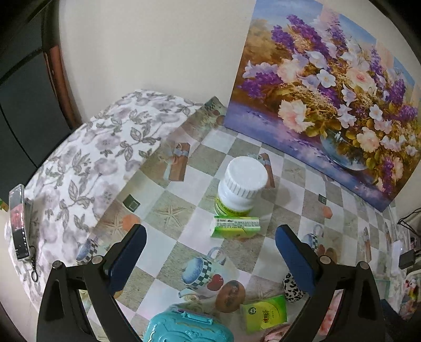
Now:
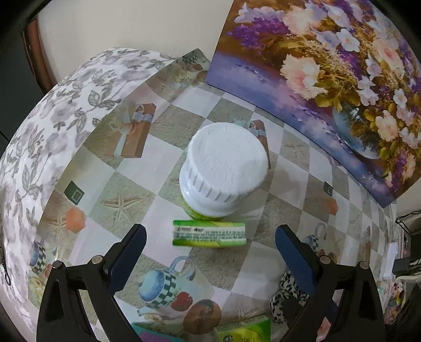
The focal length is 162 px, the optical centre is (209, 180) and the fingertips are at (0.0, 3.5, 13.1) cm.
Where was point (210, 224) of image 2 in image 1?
[237, 217]
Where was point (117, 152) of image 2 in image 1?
[165, 176]
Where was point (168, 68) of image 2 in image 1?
[195, 114]
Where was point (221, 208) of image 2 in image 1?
[244, 203]
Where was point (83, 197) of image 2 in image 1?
[139, 207]
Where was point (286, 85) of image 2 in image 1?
[283, 124]
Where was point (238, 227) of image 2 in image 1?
[254, 219]
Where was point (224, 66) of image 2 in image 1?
[237, 112]
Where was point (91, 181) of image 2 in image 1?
[145, 196]
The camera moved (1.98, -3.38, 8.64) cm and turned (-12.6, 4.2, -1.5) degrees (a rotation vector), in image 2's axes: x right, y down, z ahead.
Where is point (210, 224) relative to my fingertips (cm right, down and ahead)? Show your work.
Same point in image 1: (237, 217)
Lens distortion: small
With the camera's turn undone = (237, 217) rotated by (12.6, -4.2, 1.5) degrees = (224, 181)
Disparity in y = 181 - 224 = -43 px
Pixels from centre = 181 - 180 = 1 px
Depth = (focal length × move down - pixels from centre × move ahead) / disparity = (162 × (-3.38) - 1 × 8.64) / (-43) = (-547.56 - 8.64) / (-43) = -556.2 / (-43) = 12.9 cm
Right of the camera = (x - centre x) × depth / focal length = (210 - 209) × 12.9 / 162 = 0.1 cm
Down from the camera = (y - centre y) × depth / focal length = (224 - 180) × 12.9 / 162 = 3.5 cm
Offset = (right, down, depth) - fingertips = (0.1, 3.5, 12.9) - (0.0, 3.5, 13.1) = (0.1, 0.0, -0.2) cm
Would the fingertips close on that exact spot? yes
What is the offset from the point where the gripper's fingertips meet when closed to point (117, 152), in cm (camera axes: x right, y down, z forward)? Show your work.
Same point in image 1: (165, 176)
Lens distortion: too large to triangulate
Depth ≈ 18.0 cm
Right of the camera ≈ -11.8 cm
Down from the camera ≈ -3.7 cm
Offset = (right, down, depth) - fingertips = (-11.8, -3.7, 18.0) - (0.0, 3.5, 13.1) = (-11.8, -7.2, 4.9) cm
Would the fingertips close on that exact spot? no
